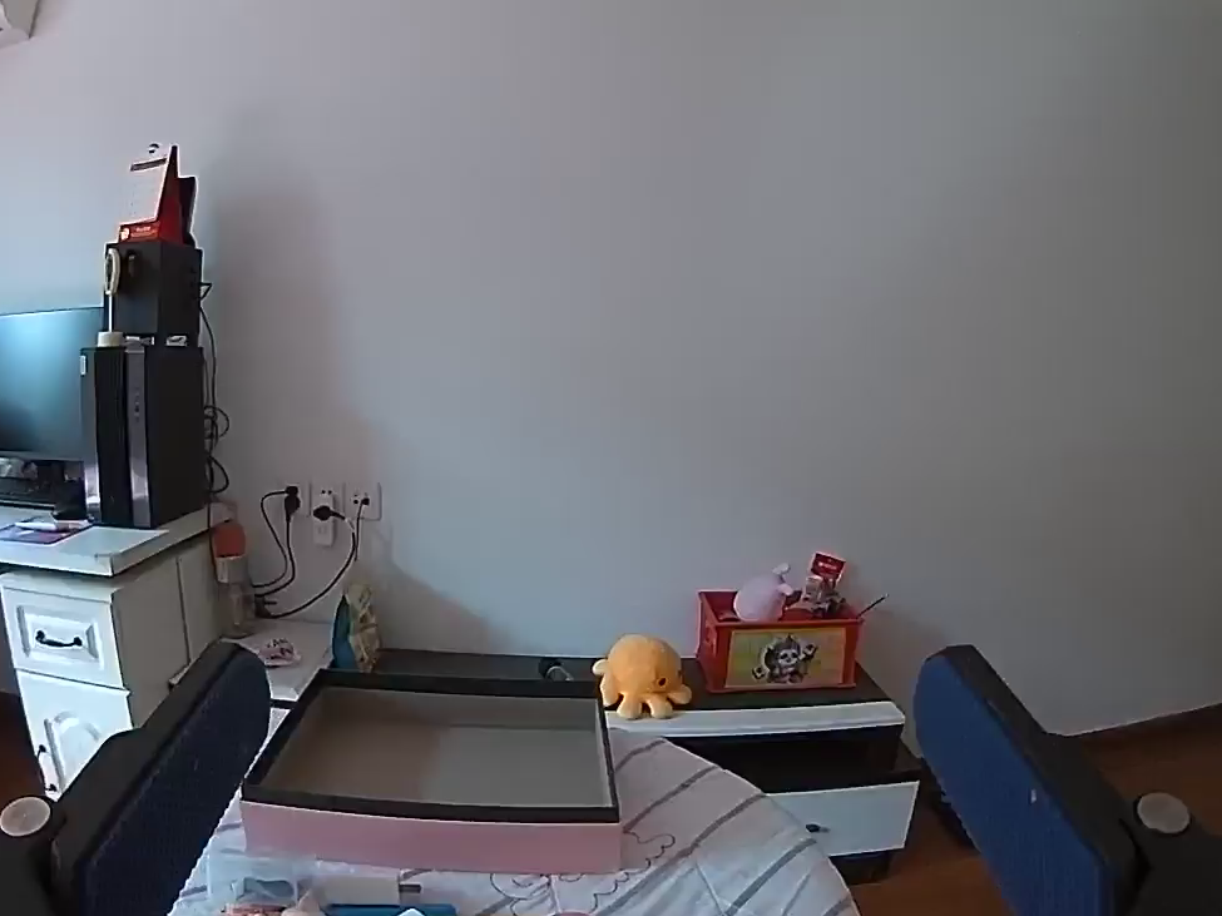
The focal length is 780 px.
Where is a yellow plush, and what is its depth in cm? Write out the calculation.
Position in the image: (642, 676)
Opposite edges: (624, 635), (655, 719)
Size in pixels = sqrt((655 - 624)^2 + (719 - 635)^2) = 90 px
Actual size: about 17.7 cm
Distance from the camera = focal length * actual size / size in pixels = 780 * 17.7 / 90 = 153.4 cm
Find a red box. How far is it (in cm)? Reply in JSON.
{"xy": [777, 642], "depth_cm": 152.7}
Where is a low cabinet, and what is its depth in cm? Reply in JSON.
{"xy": [790, 723], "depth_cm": 138.9}
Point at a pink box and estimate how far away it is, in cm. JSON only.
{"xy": [433, 832], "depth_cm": 48.8}
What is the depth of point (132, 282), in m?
1.377
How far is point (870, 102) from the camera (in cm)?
167.8
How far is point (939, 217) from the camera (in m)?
1.698
